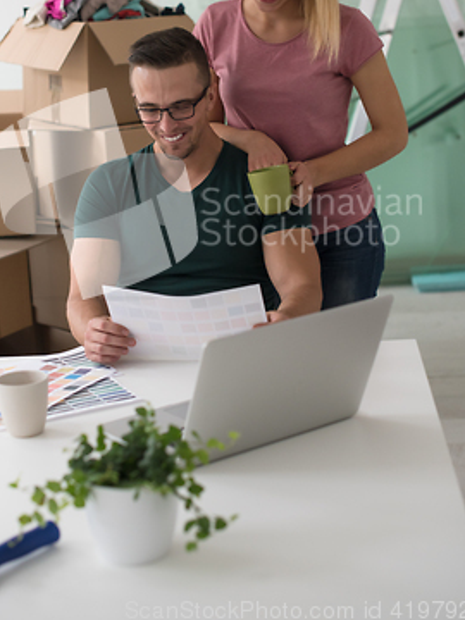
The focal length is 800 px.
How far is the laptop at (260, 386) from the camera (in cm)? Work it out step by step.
Endpoints: (156, 419), (377, 350)
Actual size ≈ 28.0 cm
Apparent size = sqrt((377 - 156)^2 + (419 - 350)^2) = 232 px
Depth = focal length * actual size / apparent size = 800 * 28.0 / 232 = 96.6 cm
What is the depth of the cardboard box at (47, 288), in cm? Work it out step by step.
Endpoints: (59, 234), (63, 329)
Actual size ≈ 31.2 cm
Apparent size = sqrt((63 - 59)^2 + (329 - 234)^2) = 95 px
Depth = focal length * actual size / apparent size = 800 * 31.2 / 95 = 262.7 cm
